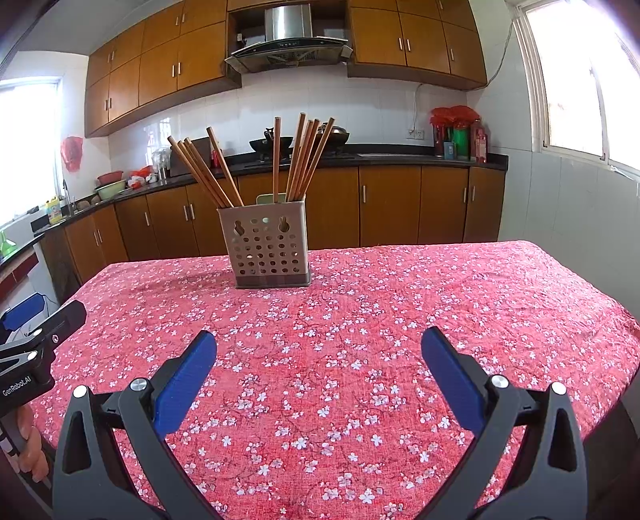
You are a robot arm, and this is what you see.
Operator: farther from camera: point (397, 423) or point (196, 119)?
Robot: Point (196, 119).
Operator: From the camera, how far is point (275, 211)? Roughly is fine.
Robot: 1 ft.
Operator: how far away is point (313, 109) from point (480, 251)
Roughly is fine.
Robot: 6 ft.
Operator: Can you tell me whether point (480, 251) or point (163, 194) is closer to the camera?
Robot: Point (480, 251).
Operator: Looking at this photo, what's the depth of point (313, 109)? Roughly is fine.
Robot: 6 ft.
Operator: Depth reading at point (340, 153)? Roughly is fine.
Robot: 5 ft.
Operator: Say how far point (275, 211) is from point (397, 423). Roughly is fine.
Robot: 1 ft.
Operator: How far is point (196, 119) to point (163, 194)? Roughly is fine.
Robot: 3 ft.
